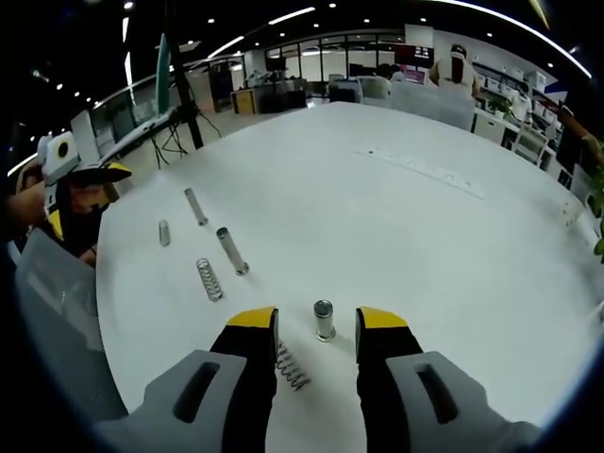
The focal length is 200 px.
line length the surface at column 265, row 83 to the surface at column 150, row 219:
5253mm.
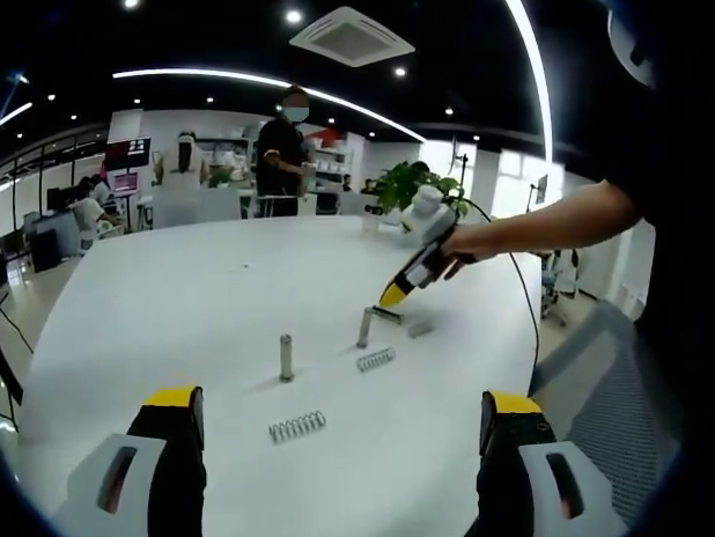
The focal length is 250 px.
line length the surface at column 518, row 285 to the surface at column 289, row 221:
1017mm.
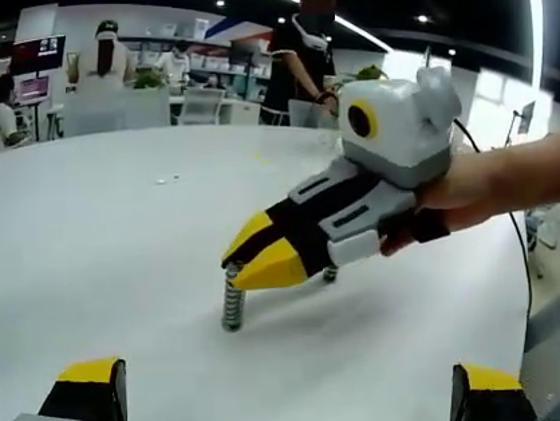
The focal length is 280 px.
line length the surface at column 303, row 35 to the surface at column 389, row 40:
4739mm.
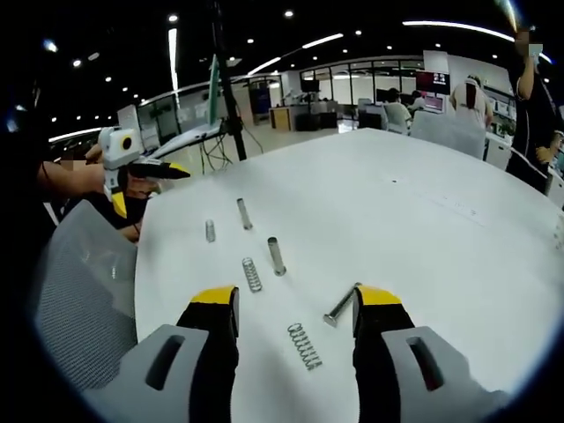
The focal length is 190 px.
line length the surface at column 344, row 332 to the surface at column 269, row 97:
6233mm.
